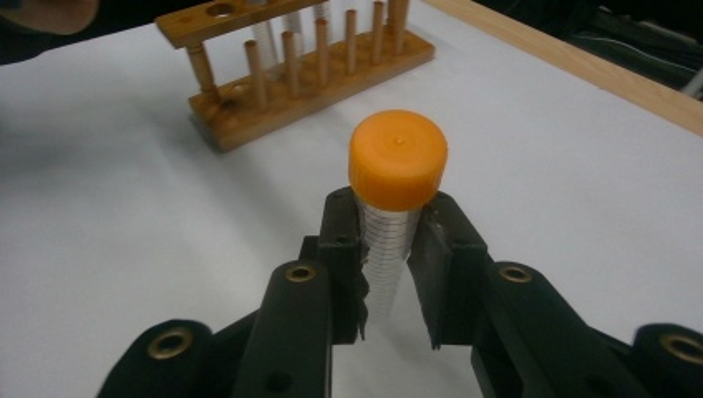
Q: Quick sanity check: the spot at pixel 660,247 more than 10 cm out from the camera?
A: Yes
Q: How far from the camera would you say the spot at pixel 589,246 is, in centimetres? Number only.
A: 23.9
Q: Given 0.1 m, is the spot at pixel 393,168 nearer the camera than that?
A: Yes
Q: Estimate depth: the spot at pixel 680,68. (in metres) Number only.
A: 1.480
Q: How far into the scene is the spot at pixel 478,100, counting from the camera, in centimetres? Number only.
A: 33.6
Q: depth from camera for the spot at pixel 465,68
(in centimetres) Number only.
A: 37.1
